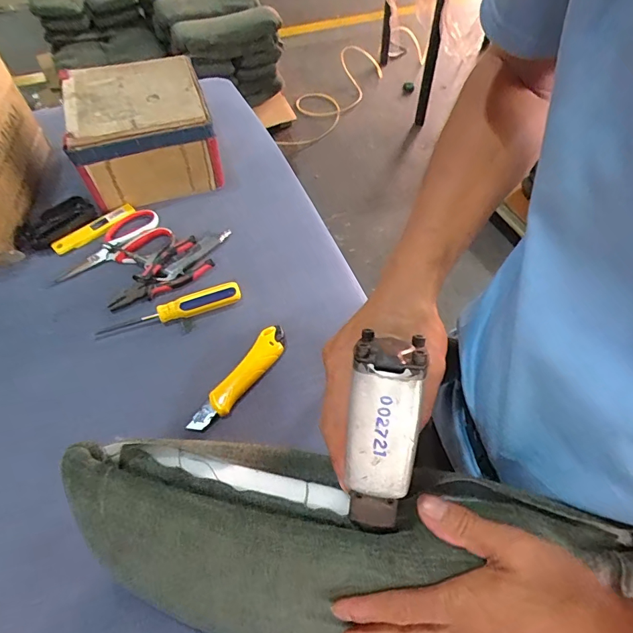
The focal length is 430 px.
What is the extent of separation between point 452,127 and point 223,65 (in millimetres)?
1732

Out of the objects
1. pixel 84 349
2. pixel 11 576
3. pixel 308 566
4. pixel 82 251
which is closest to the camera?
pixel 308 566

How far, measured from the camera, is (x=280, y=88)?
6.608ft

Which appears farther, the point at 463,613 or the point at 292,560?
the point at 292,560

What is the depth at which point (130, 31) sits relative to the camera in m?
2.181

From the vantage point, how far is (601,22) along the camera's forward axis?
20.2cm

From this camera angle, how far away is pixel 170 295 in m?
0.623

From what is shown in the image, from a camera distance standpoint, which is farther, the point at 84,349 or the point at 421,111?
the point at 421,111

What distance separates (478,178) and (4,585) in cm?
59.0

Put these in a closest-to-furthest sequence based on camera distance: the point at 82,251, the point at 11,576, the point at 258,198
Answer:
1. the point at 11,576
2. the point at 82,251
3. the point at 258,198

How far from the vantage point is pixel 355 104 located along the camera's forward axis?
7.346 ft

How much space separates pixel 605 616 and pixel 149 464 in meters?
0.291

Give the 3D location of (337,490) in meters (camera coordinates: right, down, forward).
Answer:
(0.015, 0.120, 0.299)

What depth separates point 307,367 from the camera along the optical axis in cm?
57.1

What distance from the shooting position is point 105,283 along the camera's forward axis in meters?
0.635

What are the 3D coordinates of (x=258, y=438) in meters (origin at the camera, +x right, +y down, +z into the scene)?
(-0.069, 0.145, 0.517)

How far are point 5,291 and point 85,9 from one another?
84.01 inches

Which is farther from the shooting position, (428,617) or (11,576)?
(11,576)

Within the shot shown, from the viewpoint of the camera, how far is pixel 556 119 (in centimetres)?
24.3

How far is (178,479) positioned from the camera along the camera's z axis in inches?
12.11

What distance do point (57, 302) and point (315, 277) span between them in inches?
14.79

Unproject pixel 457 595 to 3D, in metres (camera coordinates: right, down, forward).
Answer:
(0.085, 0.168, 0.262)

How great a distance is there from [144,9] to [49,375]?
2.187 metres
